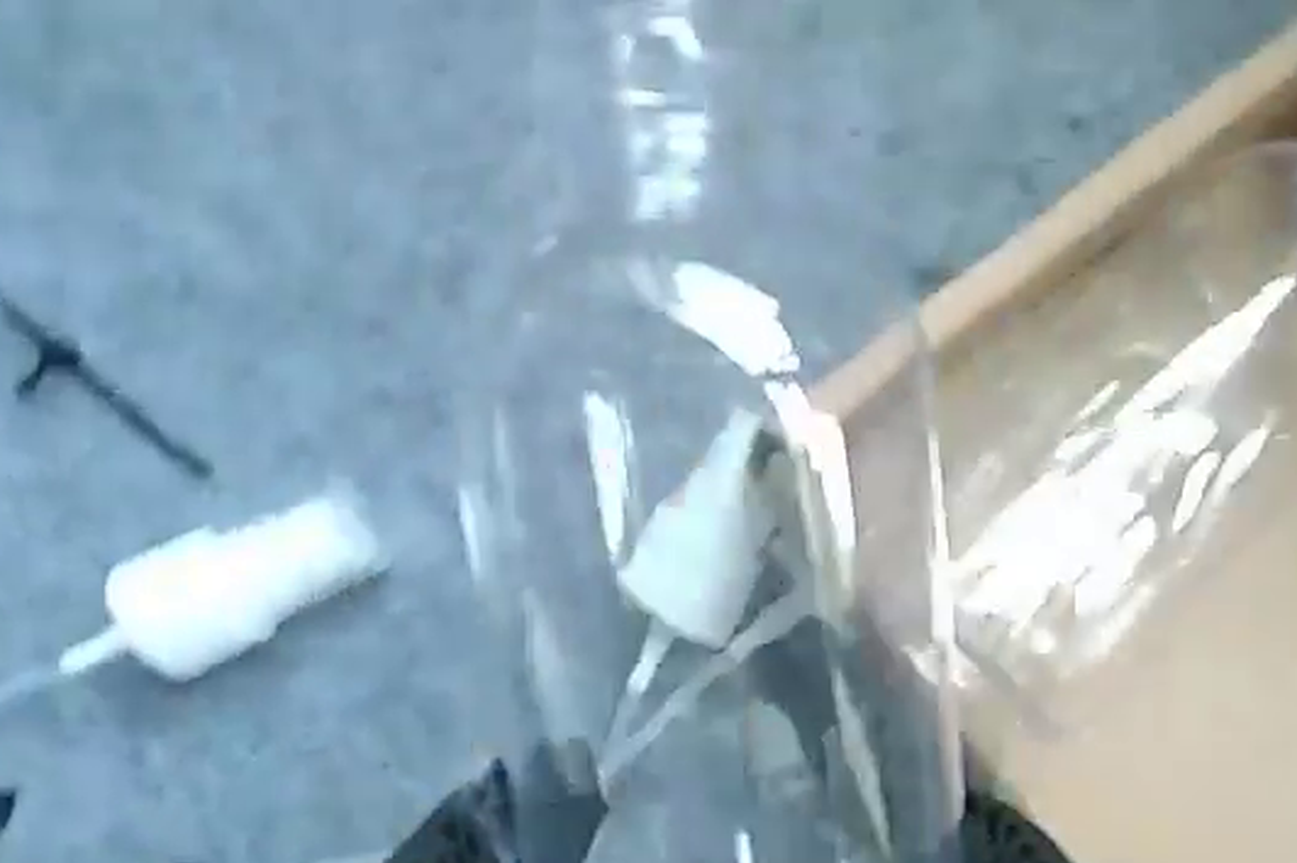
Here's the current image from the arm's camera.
- 10 millimetres wide hole, the cap at x=198, y=598 pass or not
True or false?
- False
- From the bottle at x=1186, y=379, how far is the cardboard box at x=1288, y=798? No need to be exact. Tell me briefly.
- Looks like 78 millimetres.
- Tell me how far into the scene the cap at x=198, y=598 sits, measured from the camera. No need to be exact. Tell me briefly.
- Looks like 187 millimetres.
